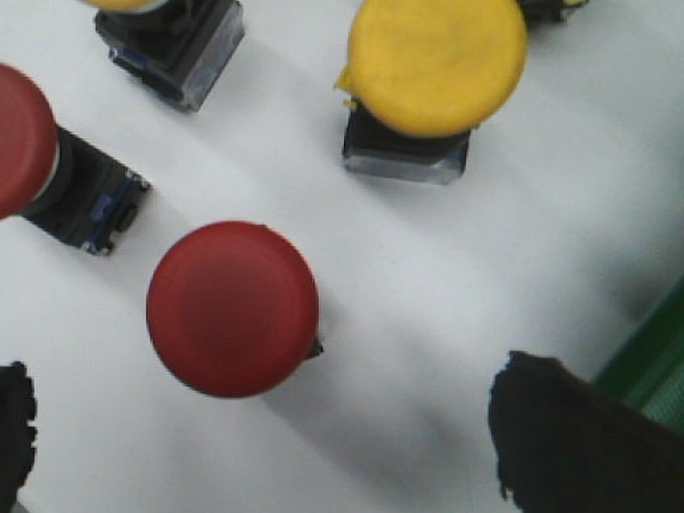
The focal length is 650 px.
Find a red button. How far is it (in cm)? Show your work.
Location: (231, 307)
Endpoints: (233, 221), (233, 398)
Span in pixels = 398 − 221 = 177 px
Physical span ≈ 3.8 cm
Distance from the camera = focal length × physical span / span in pixels = 650 × 3.8 / 177 = 14.0 cm
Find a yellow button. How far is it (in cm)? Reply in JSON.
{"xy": [437, 48], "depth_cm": 14.0}
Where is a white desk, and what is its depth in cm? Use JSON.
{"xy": [408, 404], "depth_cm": 20.4}
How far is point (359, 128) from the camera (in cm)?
18.2
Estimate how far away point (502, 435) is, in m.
0.103
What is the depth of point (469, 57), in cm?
13.9
